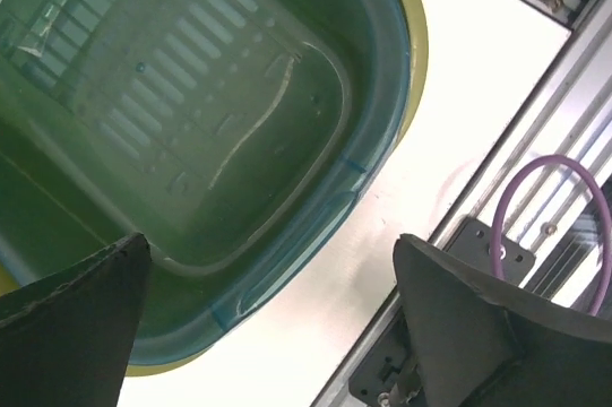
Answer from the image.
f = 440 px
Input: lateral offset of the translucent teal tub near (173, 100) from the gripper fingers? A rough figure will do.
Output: Left: 9 cm
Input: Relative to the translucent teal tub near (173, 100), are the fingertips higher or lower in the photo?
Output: Lower
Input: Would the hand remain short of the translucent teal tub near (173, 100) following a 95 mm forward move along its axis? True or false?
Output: True
